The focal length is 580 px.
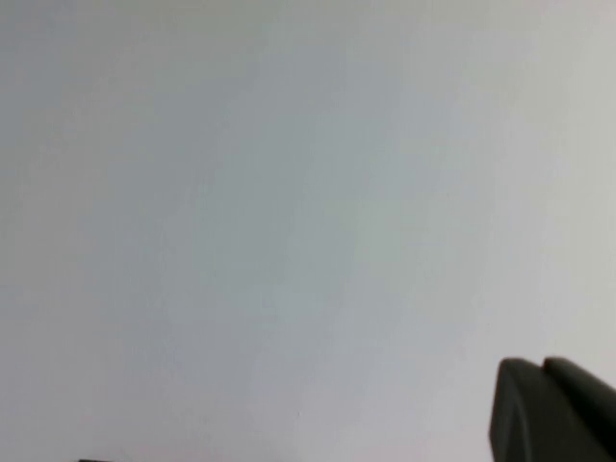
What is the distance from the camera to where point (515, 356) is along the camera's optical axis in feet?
1.954

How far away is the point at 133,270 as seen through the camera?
0.622 meters

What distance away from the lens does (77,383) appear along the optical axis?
0.624 meters

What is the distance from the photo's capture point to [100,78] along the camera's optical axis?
0.602 metres

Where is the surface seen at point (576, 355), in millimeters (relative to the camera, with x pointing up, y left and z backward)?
(-111, -271, -590)

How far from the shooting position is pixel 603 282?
0.592 meters

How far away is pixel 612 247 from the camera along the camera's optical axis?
590 mm

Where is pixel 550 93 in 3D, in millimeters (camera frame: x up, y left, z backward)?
(150, -242, -583)

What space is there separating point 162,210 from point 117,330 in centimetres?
13.7

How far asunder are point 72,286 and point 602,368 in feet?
1.811

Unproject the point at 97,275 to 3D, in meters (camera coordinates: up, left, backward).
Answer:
(-0.033, 0.222, -0.624)

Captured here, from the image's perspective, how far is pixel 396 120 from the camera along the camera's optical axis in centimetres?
59.5

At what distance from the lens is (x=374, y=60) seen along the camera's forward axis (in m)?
0.588

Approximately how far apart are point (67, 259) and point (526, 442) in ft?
1.983

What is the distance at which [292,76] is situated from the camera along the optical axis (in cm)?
59.5

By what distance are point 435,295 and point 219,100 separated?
0.301 m

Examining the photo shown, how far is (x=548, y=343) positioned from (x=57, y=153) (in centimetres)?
54.0

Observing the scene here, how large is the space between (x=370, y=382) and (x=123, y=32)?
439mm
